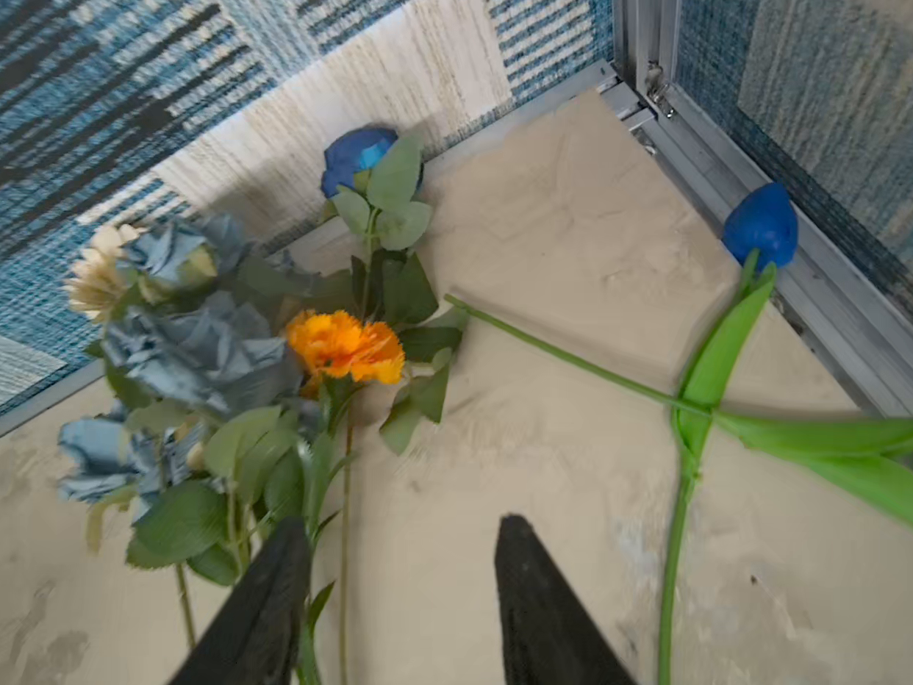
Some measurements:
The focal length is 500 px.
Picture this frame reflected across its vertical center line. On which side of the long leaf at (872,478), right or left, does the orange bloom land?
right
If the image were flipped left-to-right, on which side of the orange bloom would the long leaf be, right or left?
left
With a gradient filter shading the upper part of the frame, which of the orange bloom or the long leaf receives heavier shading?
the orange bloom
